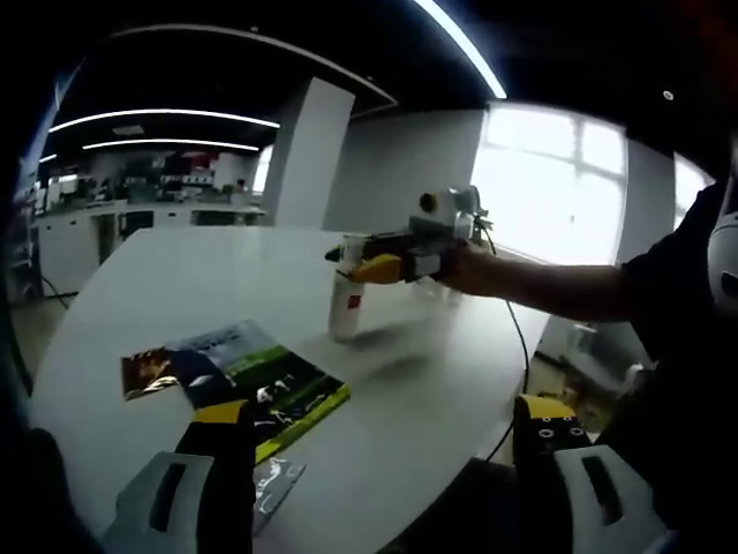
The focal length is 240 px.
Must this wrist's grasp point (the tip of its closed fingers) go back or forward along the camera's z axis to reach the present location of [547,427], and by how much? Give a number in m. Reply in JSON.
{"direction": "back", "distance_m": 0.058}

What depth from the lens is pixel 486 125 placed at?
7.121ft

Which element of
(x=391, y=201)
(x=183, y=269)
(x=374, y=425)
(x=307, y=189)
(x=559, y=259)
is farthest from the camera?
(x=391, y=201)

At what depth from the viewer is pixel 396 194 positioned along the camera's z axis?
9.979 ft

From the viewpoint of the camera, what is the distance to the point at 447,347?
1.087ft

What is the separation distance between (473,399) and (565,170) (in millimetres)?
2654

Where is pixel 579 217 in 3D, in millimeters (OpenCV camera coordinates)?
(1932, -710, 1693)

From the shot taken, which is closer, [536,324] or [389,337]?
[389,337]

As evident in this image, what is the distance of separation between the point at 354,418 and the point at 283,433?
0.06 meters

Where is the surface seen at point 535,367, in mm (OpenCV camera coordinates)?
(1418, 691, 1815)

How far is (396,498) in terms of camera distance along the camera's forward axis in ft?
0.38

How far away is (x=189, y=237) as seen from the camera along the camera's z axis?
24.35 inches

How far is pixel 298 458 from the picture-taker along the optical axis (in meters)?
0.13

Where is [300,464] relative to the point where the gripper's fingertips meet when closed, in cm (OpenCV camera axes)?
(-4.9, 6.3, 0.1)

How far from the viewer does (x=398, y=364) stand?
0.882ft

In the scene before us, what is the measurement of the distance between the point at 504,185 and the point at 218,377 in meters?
2.77

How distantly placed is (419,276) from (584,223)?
96.49 inches

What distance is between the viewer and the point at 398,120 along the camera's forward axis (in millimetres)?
2900

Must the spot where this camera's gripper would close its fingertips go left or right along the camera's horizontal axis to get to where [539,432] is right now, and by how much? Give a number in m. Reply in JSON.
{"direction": "right", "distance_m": 0.062}

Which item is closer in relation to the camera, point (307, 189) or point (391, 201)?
point (307, 189)

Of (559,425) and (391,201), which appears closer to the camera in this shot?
(559,425)

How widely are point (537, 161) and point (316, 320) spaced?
2713 mm

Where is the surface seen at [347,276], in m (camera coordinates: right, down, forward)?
(-0.033, -0.015, 0.254)

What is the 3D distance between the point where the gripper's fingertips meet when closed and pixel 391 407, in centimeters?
9.3

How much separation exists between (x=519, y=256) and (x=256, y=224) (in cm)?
290.5

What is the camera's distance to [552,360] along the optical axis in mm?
1926

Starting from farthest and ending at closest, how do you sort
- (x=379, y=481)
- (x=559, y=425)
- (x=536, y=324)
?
1. (x=536, y=324)
2. (x=379, y=481)
3. (x=559, y=425)
